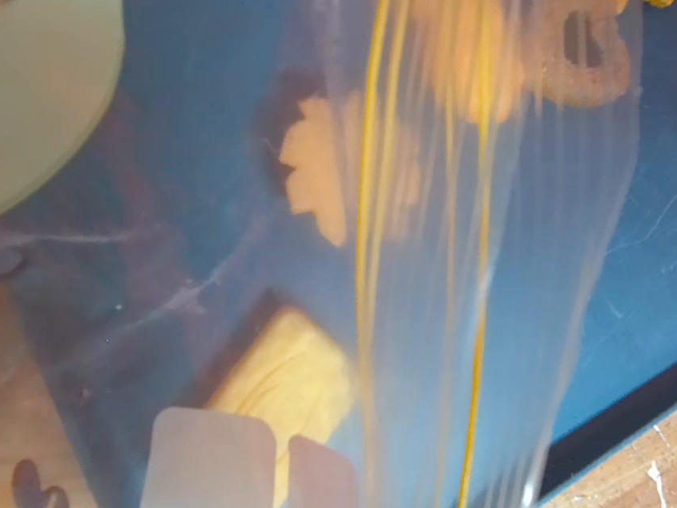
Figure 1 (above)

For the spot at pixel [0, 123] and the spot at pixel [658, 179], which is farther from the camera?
spot at pixel [658, 179]

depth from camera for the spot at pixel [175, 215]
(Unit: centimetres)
15.3

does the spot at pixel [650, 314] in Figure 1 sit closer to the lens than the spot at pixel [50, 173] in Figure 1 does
no

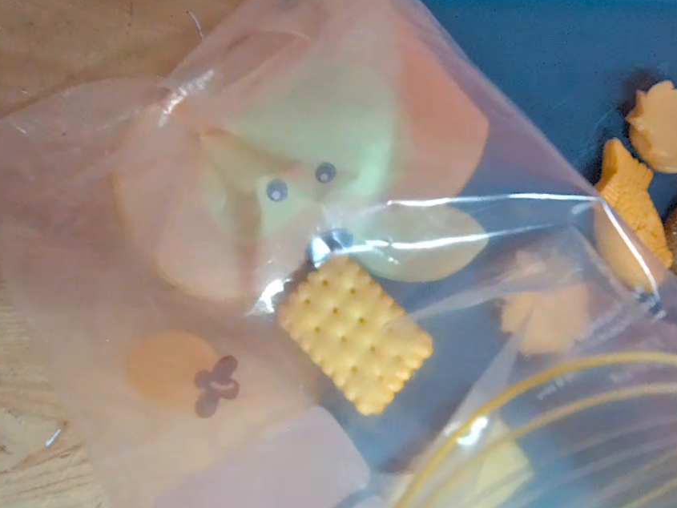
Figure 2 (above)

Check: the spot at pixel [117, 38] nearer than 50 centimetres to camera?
yes

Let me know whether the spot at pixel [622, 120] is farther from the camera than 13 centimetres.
yes

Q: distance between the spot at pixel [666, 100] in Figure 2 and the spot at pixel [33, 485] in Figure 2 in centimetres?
29.2

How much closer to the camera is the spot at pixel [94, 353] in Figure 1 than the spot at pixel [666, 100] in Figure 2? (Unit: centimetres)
9.5

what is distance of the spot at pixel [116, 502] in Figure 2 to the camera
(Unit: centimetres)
18.1

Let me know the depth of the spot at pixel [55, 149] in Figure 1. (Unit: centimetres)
14.5

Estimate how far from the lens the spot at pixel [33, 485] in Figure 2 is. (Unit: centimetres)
17.8

